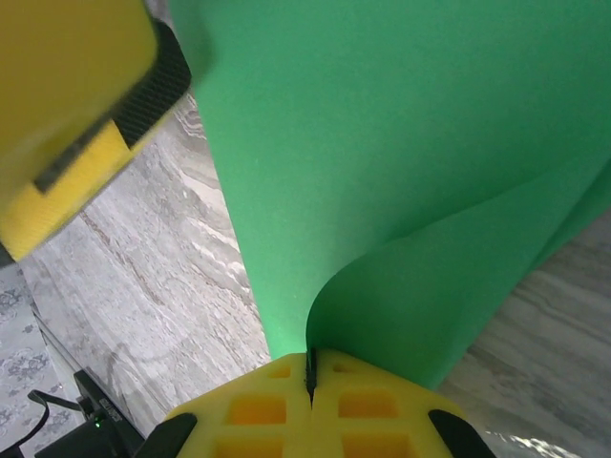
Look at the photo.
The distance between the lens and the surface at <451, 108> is 6 cm.
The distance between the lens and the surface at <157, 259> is 17 cm.
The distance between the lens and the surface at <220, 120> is 10 cm.
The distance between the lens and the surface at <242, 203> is 11 cm.
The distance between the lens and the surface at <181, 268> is 15 cm.
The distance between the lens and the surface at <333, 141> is 8 cm.
